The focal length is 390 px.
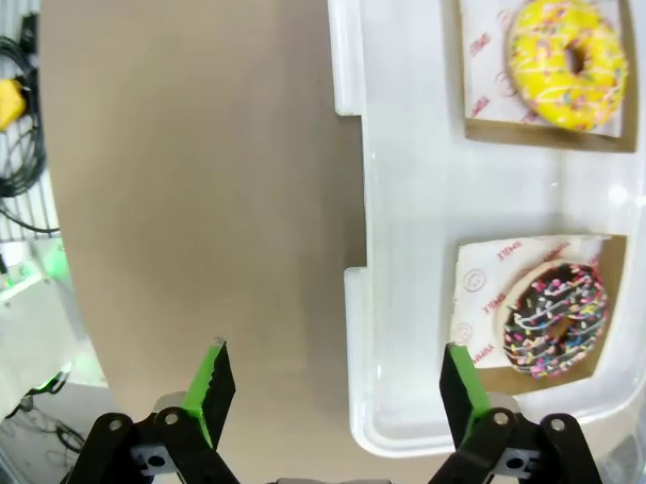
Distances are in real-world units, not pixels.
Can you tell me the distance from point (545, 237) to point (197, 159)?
0.262 m

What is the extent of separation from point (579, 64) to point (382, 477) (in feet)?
1.358

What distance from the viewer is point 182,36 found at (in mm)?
233

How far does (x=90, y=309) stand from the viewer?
0.303 meters

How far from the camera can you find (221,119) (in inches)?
9.90

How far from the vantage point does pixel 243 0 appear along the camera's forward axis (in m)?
0.224

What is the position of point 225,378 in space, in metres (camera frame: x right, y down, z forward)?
(-0.035, 0.049, 0.130)

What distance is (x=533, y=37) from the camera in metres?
0.191

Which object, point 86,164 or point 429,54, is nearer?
point 429,54

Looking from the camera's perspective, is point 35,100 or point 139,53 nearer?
point 139,53

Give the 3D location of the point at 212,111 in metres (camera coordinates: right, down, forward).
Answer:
(-0.076, -0.091, 0.249)

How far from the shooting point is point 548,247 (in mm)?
260

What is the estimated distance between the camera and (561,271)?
23.6 centimetres

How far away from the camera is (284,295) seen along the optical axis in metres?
0.290

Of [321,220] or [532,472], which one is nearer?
[532,472]

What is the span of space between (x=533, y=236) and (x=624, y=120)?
117 millimetres

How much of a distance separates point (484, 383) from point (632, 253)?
0.578 feet
